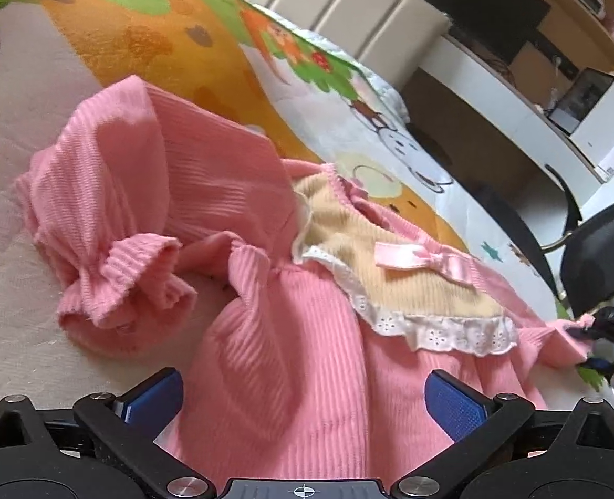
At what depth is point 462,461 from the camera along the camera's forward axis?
2.58 inches

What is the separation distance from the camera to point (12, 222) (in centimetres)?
13.4

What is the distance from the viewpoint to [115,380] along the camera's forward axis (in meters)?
0.141

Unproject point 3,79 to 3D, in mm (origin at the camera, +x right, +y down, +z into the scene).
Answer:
(-155, -92, 146)

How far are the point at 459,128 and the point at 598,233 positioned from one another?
80.1cm

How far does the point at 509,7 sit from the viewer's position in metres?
1.287

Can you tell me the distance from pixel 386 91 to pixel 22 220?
1048 millimetres

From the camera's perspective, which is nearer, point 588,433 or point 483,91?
point 588,433

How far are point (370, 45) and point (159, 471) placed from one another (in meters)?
1.362

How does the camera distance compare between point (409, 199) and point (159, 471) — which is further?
point (409, 199)

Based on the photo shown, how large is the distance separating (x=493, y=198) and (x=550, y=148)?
0.431 metres

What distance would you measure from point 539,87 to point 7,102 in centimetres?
196.7

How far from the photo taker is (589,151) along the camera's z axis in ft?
4.296

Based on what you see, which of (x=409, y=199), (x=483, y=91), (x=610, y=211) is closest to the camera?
(x=409, y=199)

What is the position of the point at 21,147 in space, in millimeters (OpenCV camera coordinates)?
(-134, -51, 148)

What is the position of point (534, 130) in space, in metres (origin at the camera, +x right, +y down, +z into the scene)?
(0.853, -0.464, 1.271)

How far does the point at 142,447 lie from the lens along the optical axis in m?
0.070

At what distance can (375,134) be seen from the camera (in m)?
0.647

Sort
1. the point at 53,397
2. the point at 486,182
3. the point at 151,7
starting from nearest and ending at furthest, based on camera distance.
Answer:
the point at 53,397
the point at 151,7
the point at 486,182

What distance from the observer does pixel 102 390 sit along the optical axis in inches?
5.25

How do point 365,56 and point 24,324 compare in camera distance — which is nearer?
point 24,324

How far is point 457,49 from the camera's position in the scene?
3.937 ft

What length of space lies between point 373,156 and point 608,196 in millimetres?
1268
